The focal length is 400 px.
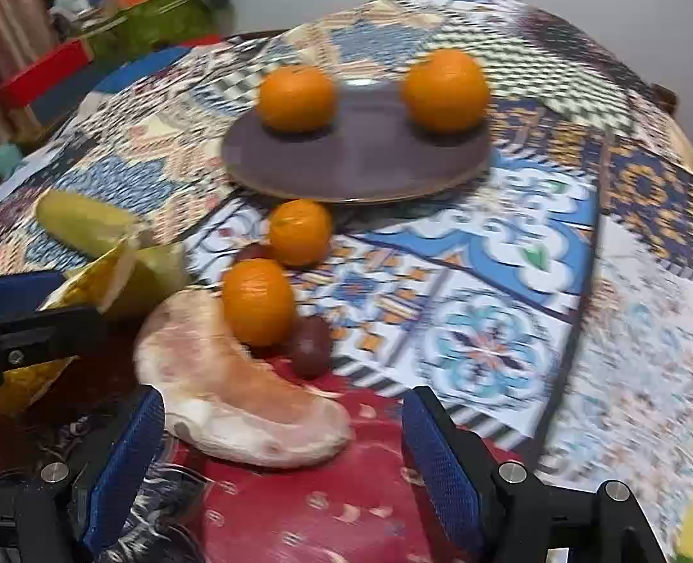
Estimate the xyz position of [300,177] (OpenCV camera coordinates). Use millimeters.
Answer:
(-28, -66, 247)

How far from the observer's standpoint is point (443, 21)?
456 millimetres

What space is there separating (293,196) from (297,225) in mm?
28

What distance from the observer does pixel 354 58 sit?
1.368 feet

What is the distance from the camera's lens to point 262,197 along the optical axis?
0.807 feet

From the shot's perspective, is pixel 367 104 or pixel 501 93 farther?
pixel 501 93

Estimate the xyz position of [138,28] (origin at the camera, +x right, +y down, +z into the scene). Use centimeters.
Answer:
(-74.1, -98.6, 113.3)

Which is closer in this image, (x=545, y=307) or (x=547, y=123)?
(x=545, y=307)

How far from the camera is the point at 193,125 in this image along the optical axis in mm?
311

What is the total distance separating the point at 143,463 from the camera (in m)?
0.08

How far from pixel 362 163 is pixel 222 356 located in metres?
0.17

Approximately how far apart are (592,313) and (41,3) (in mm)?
2128

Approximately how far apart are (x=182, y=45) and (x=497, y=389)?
122.5cm

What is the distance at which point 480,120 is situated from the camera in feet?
0.84

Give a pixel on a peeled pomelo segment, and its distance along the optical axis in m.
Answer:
(228,389), 0.135 m

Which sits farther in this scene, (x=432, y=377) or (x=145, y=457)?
(x=432, y=377)

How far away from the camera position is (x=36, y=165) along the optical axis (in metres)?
0.62

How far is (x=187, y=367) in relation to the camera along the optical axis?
14.0cm
